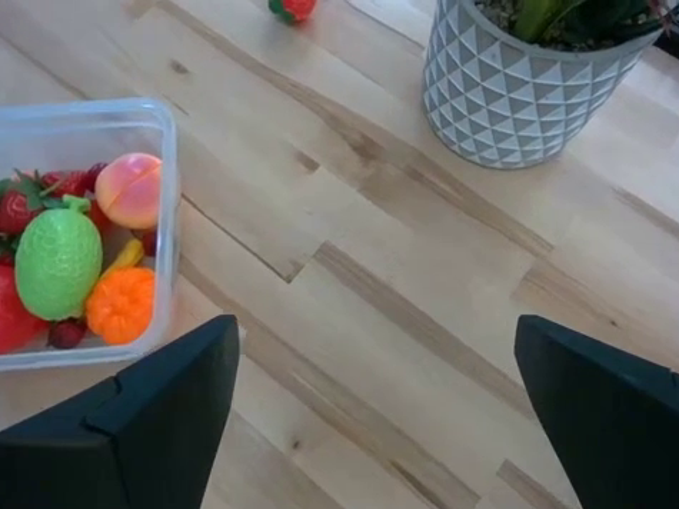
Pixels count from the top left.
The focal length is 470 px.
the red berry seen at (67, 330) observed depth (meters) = 0.30
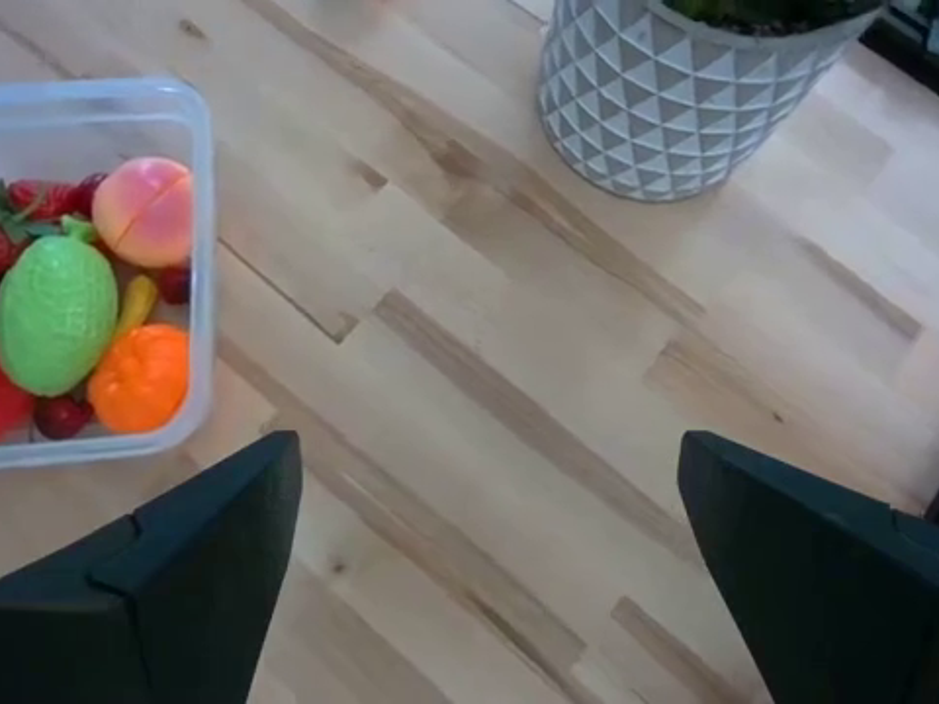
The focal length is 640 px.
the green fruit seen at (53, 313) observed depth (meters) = 0.26
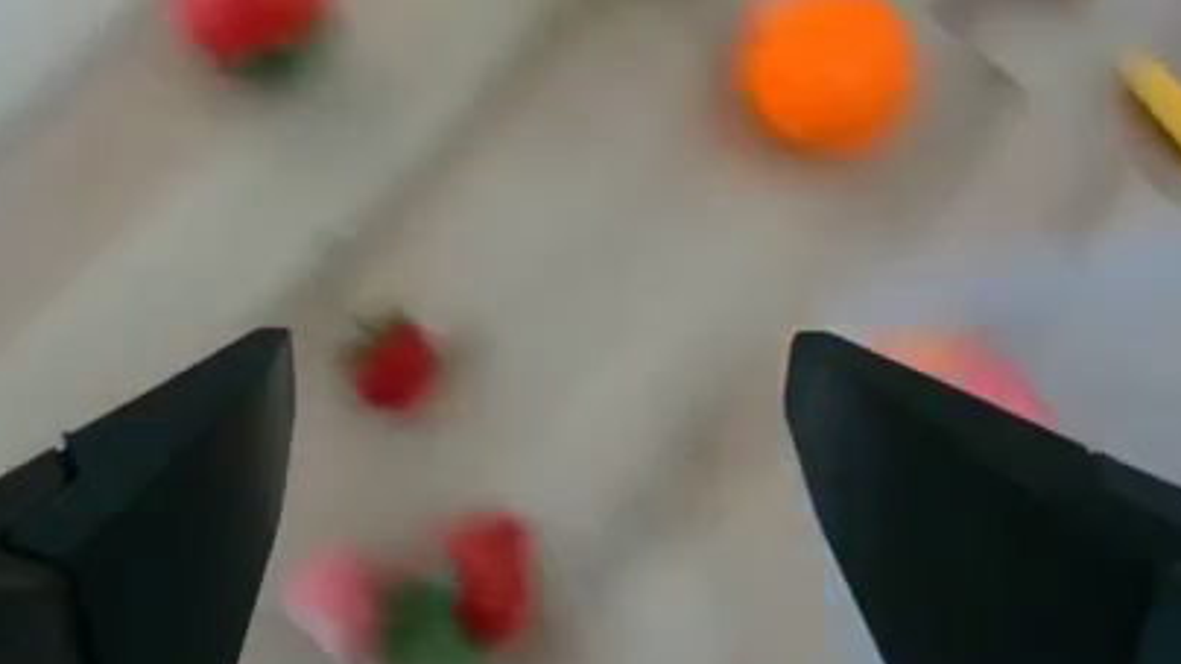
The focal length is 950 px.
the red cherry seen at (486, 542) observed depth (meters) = 0.23
